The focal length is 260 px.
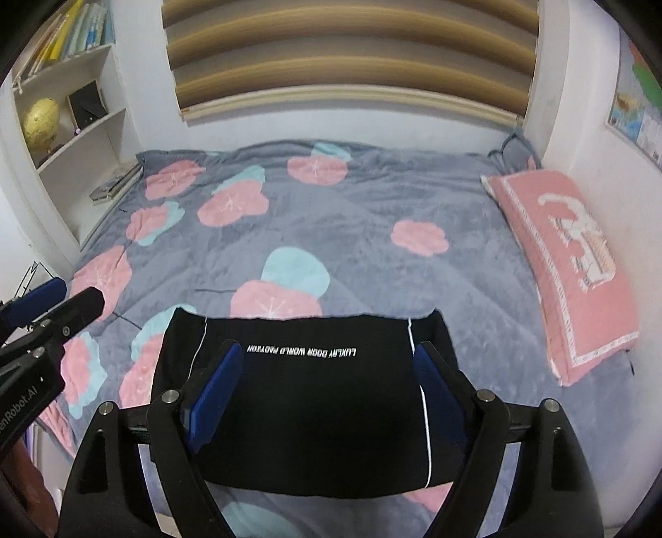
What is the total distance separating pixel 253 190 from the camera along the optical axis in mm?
777

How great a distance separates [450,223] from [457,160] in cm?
28.0

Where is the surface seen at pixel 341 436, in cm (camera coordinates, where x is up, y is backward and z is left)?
(-24.6, -33.1, -1.6)

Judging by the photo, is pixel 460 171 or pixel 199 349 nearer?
pixel 199 349

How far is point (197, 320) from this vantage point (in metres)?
0.502

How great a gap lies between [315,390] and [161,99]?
98.3 centimetres

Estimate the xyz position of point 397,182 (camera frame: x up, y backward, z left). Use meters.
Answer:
(0.295, -0.765, -0.212)

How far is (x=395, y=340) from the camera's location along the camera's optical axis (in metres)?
0.441

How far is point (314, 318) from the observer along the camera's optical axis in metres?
0.494

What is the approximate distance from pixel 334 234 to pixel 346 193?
17.0cm

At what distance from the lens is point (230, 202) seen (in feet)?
2.486

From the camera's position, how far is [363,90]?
0.586 metres

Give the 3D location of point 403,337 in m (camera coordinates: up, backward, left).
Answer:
(-0.115, -0.447, -0.132)

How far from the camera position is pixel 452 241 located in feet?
2.110

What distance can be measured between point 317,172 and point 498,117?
2.158ft

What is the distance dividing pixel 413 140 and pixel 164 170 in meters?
0.992

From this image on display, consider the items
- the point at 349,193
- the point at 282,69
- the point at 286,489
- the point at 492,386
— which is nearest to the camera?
the point at 286,489

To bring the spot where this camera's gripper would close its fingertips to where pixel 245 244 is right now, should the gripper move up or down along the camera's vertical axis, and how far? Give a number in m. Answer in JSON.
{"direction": "up", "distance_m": 0.117}

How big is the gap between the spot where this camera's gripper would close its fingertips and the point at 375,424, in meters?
0.293

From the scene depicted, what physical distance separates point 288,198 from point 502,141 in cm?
77.1

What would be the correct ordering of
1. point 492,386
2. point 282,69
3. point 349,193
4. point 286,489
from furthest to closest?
point 349,193 → point 282,69 → point 492,386 → point 286,489

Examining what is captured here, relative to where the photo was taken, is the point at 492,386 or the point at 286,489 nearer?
the point at 286,489

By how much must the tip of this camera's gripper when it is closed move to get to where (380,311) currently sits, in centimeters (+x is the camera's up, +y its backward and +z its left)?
(-3.9, -39.2, -10.2)

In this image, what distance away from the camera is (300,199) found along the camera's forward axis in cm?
75.2

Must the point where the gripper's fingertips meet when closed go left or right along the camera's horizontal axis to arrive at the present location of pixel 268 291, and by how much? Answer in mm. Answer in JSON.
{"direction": "left", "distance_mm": 141}

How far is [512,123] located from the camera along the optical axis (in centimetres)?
58.4

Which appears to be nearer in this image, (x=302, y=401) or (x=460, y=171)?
(x=302, y=401)
